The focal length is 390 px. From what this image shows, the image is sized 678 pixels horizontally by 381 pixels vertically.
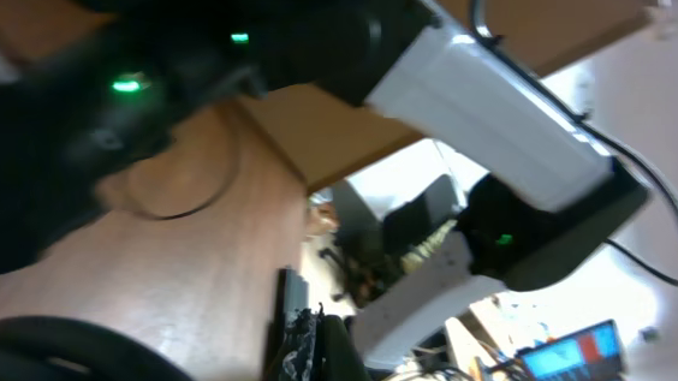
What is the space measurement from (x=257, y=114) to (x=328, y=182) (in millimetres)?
240

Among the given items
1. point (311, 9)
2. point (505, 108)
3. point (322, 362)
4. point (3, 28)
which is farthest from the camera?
point (3, 28)

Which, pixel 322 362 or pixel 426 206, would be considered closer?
pixel 322 362

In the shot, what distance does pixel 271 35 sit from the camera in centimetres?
16.8

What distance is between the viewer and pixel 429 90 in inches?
8.24

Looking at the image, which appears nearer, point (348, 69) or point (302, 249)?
point (348, 69)

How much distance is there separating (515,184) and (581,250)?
8.9 centimetres

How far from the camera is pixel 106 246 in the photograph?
1.312 ft

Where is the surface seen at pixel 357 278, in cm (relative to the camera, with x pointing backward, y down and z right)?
(-274.1, 61.7, 12.9)

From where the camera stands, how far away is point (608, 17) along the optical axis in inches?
27.65

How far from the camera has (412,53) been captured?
0.192 m

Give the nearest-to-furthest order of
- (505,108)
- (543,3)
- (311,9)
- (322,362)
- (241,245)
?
(322,362), (311,9), (505,108), (241,245), (543,3)

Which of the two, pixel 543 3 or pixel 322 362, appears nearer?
pixel 322 362

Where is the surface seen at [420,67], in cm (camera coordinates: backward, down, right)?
(-19.8, -6.2, 4.1)

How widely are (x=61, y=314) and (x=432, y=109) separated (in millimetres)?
351

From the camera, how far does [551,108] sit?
0.826 ft

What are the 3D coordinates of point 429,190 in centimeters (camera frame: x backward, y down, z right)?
(-248.1, 0.1, 56.9)

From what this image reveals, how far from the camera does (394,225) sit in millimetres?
2613

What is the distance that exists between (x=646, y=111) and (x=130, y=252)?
2405 millimetres

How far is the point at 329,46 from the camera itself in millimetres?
172

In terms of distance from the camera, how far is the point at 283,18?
16.4cm

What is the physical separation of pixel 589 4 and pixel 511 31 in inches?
5.17

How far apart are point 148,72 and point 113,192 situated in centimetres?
33.1
